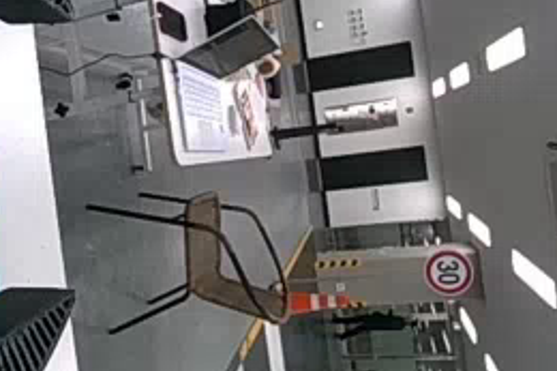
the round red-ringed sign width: 1.5 feet
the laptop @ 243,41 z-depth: 4.2 feet
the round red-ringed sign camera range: 14.8 feet
